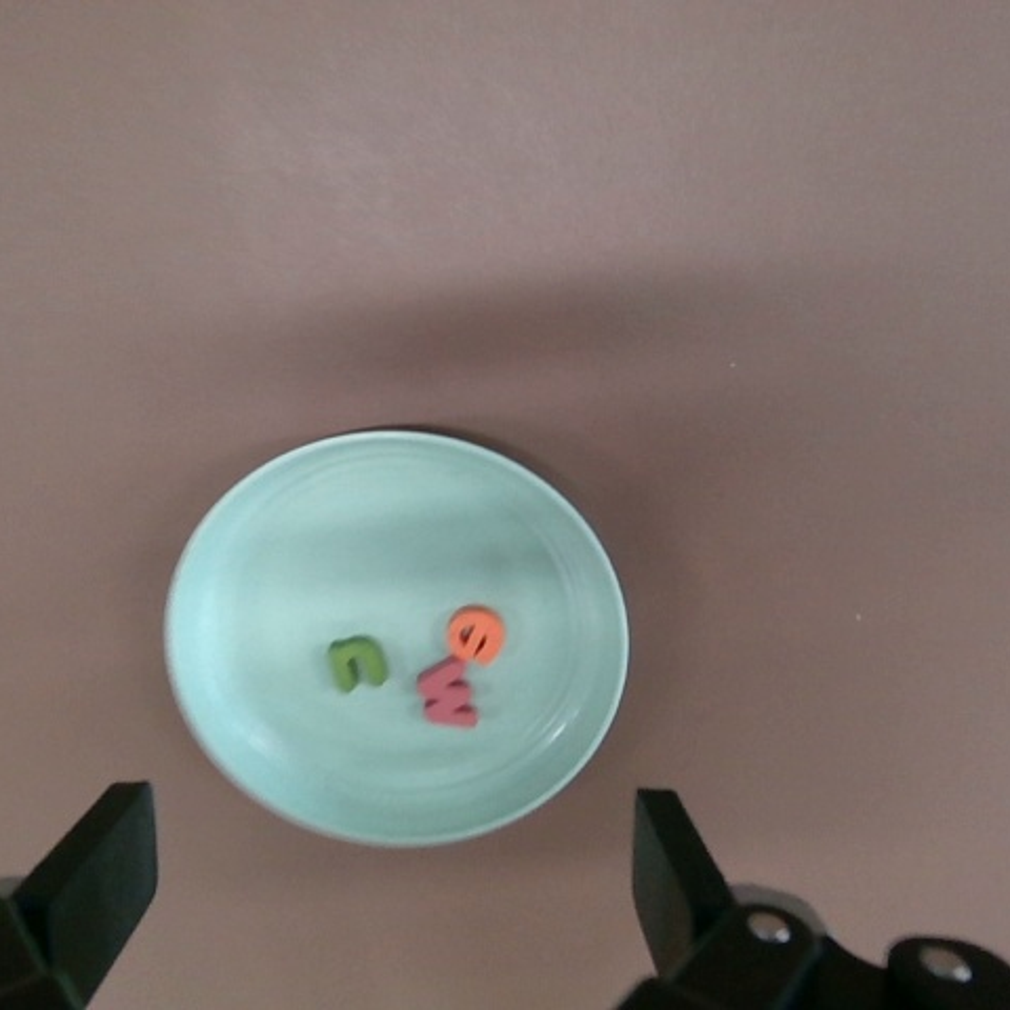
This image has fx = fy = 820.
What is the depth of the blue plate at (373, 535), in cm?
35.1
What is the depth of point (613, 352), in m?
0.333
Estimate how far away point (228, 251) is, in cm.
32.5
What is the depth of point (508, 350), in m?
0.334
